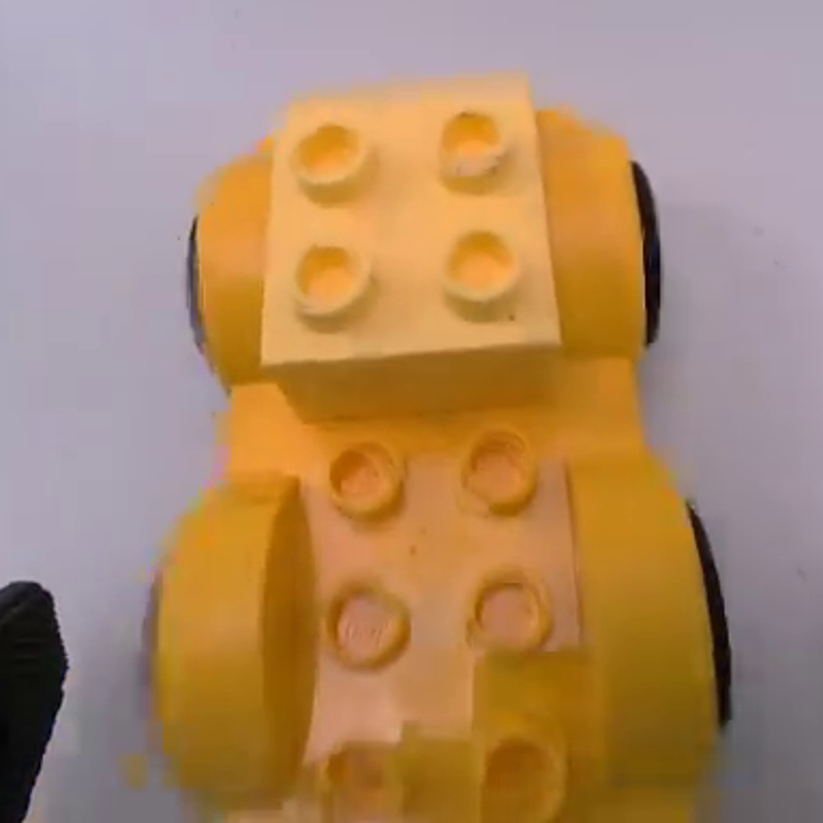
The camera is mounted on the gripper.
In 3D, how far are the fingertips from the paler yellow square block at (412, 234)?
4.5 cm
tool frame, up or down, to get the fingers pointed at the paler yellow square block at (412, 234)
up
